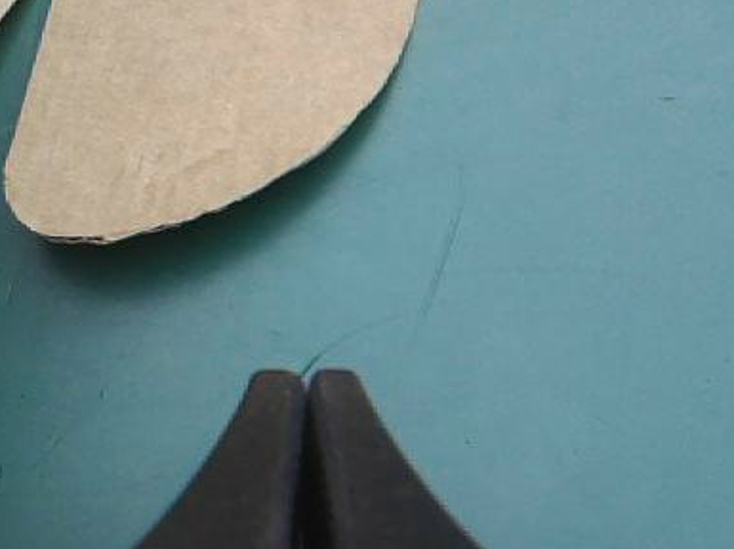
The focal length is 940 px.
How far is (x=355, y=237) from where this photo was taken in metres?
0.229

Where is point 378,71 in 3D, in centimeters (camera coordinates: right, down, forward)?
(0.3, -5.1, 23.6)

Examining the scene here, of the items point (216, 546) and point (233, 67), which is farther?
point (233, 67)

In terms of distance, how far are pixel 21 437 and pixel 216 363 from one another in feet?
0.151

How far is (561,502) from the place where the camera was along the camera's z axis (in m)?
0.218

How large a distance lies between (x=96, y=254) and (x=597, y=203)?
0.123 m

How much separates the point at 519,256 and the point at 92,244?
0.103m

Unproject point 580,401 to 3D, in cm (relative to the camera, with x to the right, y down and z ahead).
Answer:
(4.8, 2.9, 22.4)

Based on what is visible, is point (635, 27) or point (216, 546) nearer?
point (216, 546)

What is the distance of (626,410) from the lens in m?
0.225

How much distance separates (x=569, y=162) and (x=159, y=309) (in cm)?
10.8

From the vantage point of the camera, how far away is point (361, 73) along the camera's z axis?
0.235m

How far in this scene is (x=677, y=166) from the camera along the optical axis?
9.55 inches

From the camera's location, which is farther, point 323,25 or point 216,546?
point 323,25

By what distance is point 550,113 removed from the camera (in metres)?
0.243

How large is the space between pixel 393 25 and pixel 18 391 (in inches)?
5.06

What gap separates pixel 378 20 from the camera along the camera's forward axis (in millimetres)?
240

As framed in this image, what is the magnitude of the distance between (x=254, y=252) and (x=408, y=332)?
0.041 meters

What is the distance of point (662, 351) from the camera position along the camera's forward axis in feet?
0.753

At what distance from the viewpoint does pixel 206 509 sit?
3.39 inches

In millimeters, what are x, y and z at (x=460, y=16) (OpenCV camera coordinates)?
(25, -68, 248)
